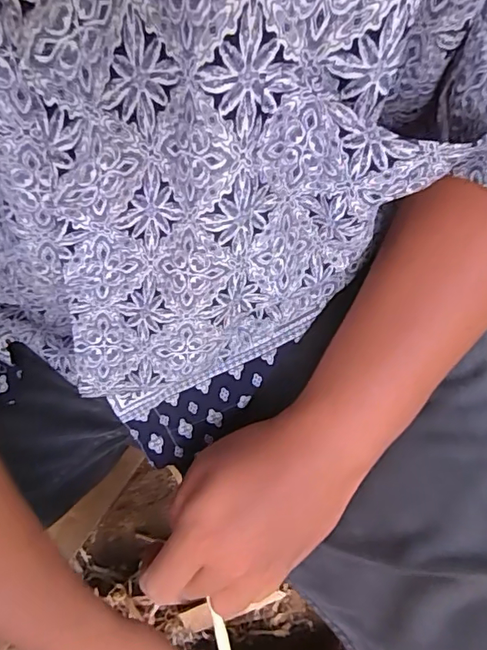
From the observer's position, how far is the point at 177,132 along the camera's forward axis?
203 millimetres

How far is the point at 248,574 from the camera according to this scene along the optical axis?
28.4 cm

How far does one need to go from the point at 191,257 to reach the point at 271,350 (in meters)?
0.12

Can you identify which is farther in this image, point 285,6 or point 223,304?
point 223,304

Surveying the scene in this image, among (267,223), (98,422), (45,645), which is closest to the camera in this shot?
(267,223)

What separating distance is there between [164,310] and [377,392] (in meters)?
0.12

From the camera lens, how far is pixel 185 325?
258 millimetres

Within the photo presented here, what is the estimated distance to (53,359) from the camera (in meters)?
0.30

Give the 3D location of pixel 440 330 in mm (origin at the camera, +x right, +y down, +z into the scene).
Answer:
(105, 3, 277)

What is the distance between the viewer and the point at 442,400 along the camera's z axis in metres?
0.31

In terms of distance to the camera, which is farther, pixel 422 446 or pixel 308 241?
pixel 422 446

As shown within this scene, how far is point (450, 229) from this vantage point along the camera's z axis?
270 mm

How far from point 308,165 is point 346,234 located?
1.45 inches

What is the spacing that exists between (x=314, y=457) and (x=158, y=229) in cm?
14.9

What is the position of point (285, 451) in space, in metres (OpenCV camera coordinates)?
(0.024, 0.072, 0.286)

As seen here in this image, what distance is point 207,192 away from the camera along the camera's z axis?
0.20m

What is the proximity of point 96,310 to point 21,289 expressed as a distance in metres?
0.04

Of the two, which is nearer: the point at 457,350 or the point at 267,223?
the point at 267,223

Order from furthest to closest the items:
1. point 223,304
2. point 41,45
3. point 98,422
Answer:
1. point 98,422
2. point 223,304
3. point 41,45

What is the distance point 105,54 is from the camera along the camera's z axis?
18.0cm

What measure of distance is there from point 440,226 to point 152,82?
160 mm

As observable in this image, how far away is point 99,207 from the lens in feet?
0.71

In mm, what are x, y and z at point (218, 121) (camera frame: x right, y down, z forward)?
(-9, -69, 183)
